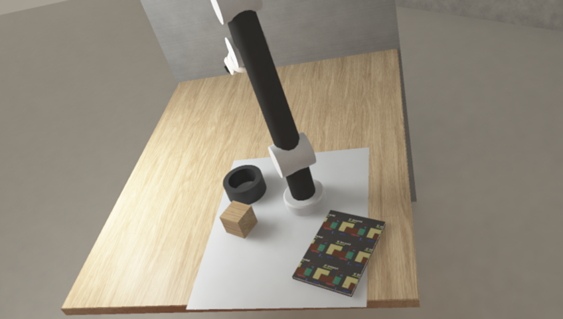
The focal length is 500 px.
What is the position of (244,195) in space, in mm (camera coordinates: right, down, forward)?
(-94, 91, 1265)

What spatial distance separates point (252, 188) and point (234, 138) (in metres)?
0.31

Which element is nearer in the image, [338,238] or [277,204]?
[338,238]

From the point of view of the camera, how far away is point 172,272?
3.858 ft

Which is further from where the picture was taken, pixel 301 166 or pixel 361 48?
pixel 361 48

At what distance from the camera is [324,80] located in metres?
1.66

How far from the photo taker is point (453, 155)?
2.33 m

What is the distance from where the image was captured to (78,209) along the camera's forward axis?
272.8 cm

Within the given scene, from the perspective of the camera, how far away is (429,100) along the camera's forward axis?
2.69 meters

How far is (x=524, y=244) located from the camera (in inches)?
73.65

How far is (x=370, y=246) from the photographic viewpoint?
3.528 feet

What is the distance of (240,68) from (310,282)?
572 millimetres

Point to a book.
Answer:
[340,252]

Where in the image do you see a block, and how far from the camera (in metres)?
[238,219], 1.170 metres

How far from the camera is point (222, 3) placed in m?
0.95

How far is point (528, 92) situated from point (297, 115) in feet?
5.19

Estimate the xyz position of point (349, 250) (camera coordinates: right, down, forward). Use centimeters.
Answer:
(14.9, 19.8, 108.3)

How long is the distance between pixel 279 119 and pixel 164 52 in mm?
923

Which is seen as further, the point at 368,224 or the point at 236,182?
the point at 236,182
